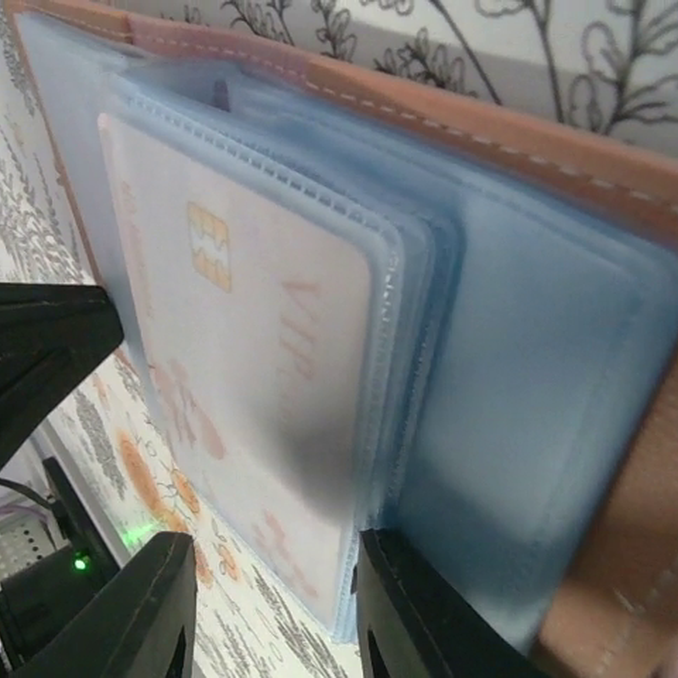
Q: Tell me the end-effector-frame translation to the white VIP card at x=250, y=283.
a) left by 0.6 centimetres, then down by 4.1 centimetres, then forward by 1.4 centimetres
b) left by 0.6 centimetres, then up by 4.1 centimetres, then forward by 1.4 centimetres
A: b) left by 0.6 centimetres, then up by 4.1 centimetres, then forward by 1.4 centimetres
